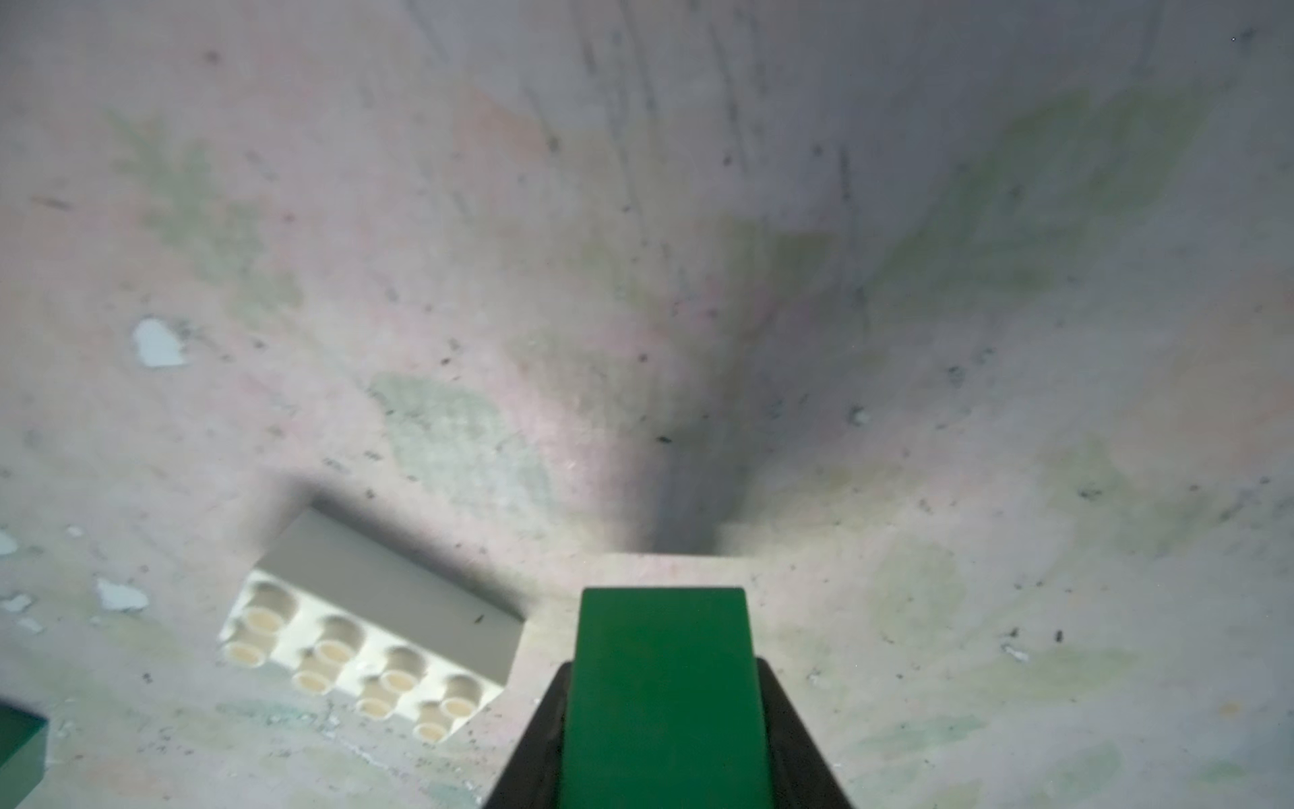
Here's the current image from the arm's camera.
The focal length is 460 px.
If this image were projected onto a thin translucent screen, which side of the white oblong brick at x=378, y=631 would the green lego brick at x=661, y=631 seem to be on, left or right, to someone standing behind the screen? Left
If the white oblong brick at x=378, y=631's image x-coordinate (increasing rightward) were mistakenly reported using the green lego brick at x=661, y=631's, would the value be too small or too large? Too large
